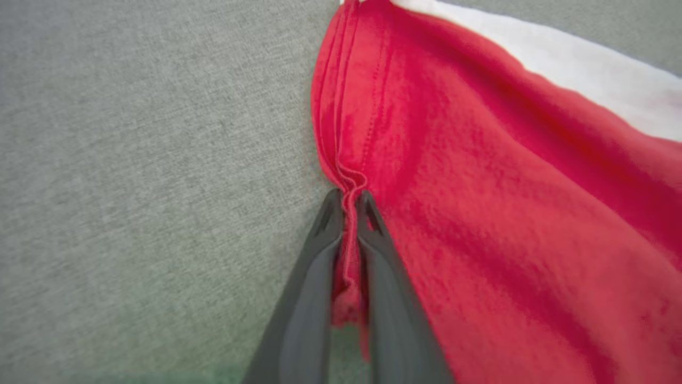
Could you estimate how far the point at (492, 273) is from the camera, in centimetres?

8.8 centimetres

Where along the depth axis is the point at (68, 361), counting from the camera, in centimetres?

7.2 centimetres

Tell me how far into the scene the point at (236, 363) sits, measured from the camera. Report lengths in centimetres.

7.9 centimetres

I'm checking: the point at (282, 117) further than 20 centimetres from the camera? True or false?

false

